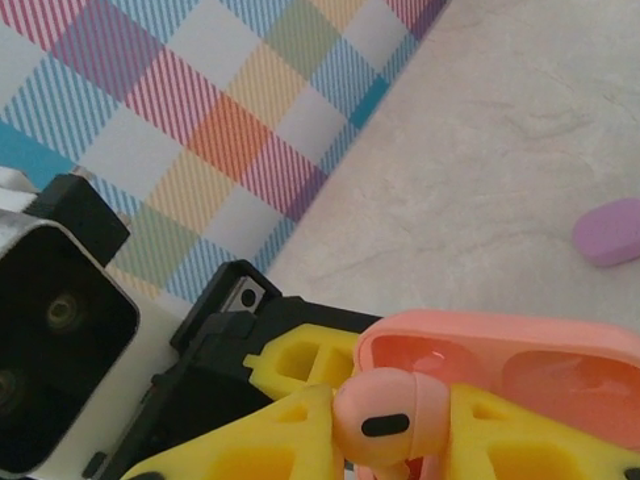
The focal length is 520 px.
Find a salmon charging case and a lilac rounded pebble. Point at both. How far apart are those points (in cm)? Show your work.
Salmon charging case: pixel (597, 378), depth ≈ 8.8 cm
Lilac rounded pebble: pixel (615, 233), depth ≈ 36.5 cm
Difference across the image ≈ 13.0 cm
Depth difference = 36.5 − 8.8 = 27.7 cm
Distance = √(difference across the image² + depth difference²) = √(13.0² + 27.7²) = 30.6 cm
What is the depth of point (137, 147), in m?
0.628
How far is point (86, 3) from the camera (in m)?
0.563
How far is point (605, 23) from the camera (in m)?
0.517
